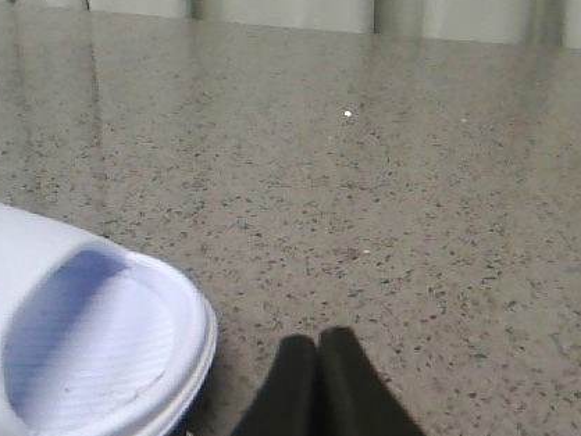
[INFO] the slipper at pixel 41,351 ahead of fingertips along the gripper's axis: 7 cm
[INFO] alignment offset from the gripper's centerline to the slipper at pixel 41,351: left by 8 cm / down by 4 cm
